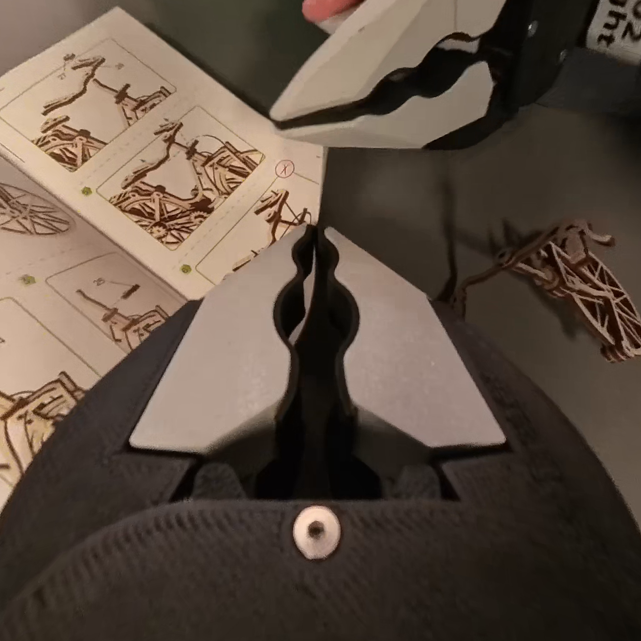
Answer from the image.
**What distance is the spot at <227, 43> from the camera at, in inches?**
~7.8 inches

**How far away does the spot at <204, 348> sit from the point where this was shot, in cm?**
~8.4 centimetres

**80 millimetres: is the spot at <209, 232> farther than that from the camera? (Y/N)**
Y

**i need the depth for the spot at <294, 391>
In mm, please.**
~76 millimetres

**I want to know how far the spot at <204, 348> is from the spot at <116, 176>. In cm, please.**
~11.7 centimetres

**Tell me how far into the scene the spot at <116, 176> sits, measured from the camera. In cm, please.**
~15.8 centimetres

